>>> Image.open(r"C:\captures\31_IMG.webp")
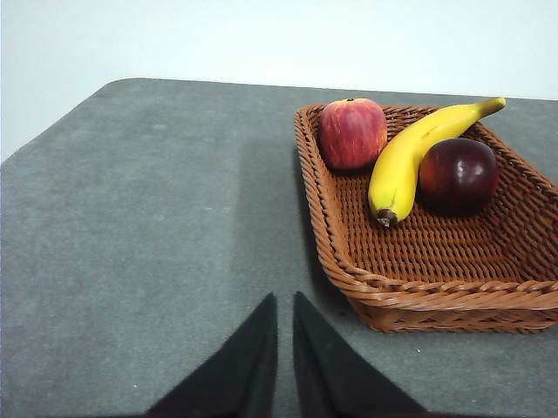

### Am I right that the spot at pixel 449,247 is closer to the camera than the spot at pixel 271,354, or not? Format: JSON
{"result": false}

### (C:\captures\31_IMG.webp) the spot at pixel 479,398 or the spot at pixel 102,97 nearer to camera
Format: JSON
{"result": "spot at pixel 479,398"}

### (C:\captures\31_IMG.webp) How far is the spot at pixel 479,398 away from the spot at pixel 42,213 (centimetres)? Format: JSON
{"result_cm": 35.6}

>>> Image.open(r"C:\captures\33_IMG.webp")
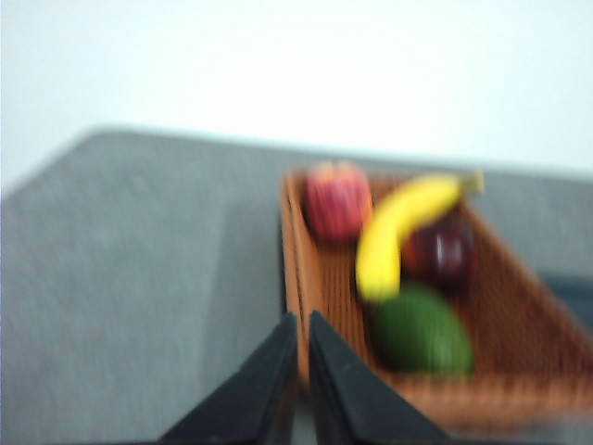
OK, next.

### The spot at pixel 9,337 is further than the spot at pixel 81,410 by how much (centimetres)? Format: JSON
{"result_cm": 4.2}

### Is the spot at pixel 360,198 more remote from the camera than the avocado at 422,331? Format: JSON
{"result": true}

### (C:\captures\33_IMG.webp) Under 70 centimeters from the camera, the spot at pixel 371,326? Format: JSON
{"result": true}

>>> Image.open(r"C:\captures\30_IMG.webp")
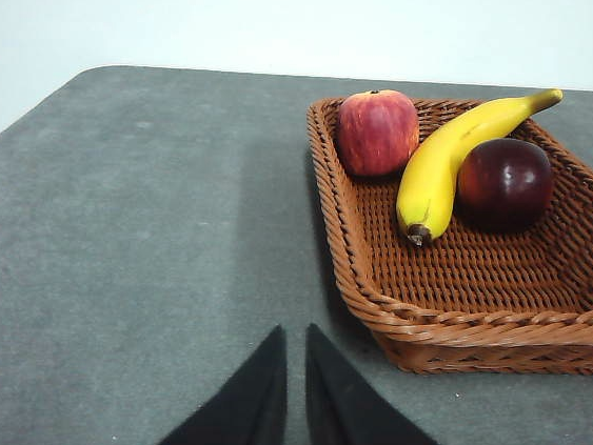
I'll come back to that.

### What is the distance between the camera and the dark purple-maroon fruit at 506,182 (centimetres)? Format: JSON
{"result_cm": 31.9}

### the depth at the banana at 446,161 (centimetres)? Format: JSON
{"result_cm": 35.4}

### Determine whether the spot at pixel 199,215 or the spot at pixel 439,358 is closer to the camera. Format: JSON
{"result": "spot at pixel 439,358"}

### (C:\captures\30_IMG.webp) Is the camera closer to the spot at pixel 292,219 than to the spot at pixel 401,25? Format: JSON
{"result": true}

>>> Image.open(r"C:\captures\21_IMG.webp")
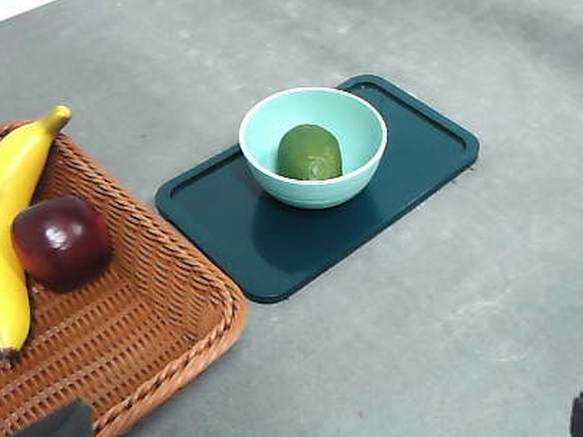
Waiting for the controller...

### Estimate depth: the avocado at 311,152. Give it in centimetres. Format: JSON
{"result_cm": 51.8}

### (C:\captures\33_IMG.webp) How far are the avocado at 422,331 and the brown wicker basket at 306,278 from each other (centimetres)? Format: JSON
{"result_cm": 8.9}

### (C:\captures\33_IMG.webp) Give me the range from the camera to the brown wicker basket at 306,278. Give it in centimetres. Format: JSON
{"result_cm": 31.2}

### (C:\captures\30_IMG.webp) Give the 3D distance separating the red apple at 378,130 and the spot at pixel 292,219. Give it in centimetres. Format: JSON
{"result_cm": 9.5}

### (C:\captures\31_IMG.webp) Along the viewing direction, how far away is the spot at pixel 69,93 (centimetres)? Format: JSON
{"result_cm": 68.3}

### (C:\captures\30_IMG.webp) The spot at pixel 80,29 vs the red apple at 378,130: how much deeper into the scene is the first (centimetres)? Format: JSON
{"result_cm": 28.3}

